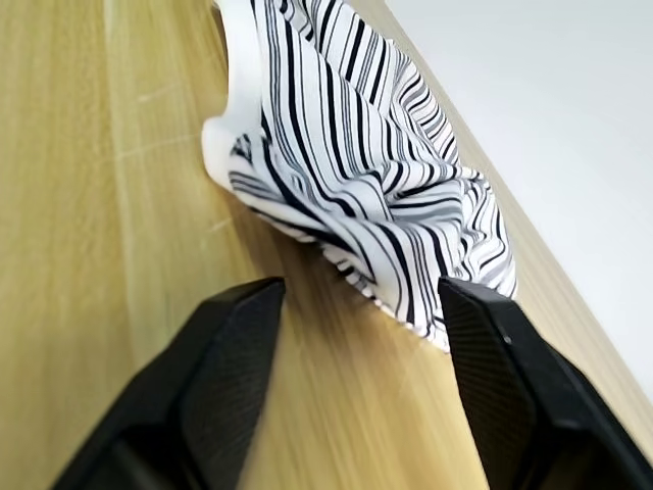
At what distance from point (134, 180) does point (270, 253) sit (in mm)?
51

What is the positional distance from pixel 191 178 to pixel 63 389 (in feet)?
0.241

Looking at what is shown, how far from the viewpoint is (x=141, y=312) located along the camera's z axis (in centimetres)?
8.6

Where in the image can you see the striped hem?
(357, 184)

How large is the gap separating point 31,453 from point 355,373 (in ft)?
0.297

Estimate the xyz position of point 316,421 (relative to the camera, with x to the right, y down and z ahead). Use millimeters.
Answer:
(-5, 52, 102)

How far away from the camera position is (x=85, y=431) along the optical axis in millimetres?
71

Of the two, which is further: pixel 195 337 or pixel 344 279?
pixel 344 279

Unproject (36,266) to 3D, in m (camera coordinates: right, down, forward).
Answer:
(-0.080, 0.001, 0.084)

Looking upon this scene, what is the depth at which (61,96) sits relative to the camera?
0.342ft

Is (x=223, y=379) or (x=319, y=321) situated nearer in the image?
(x=223, y=379)

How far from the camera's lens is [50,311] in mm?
78

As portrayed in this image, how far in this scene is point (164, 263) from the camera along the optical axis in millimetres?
96

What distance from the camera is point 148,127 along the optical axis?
0.114 meters

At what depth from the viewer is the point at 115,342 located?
80 millimetres

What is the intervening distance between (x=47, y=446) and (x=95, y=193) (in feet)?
0.228

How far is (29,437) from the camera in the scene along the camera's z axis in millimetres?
68
